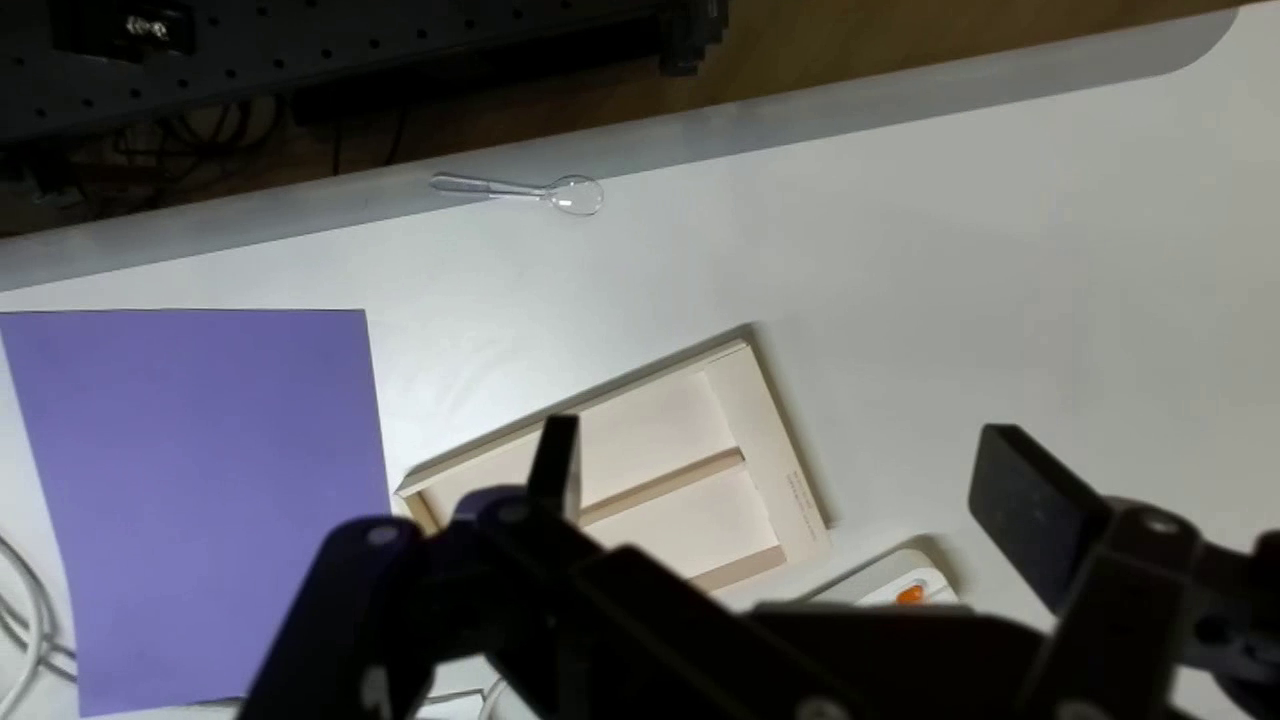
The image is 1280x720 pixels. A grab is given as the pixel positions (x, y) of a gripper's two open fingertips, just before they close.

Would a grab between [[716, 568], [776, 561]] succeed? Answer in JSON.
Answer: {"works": false, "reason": "too_narrow"}

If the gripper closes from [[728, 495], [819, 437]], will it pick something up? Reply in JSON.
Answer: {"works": true}

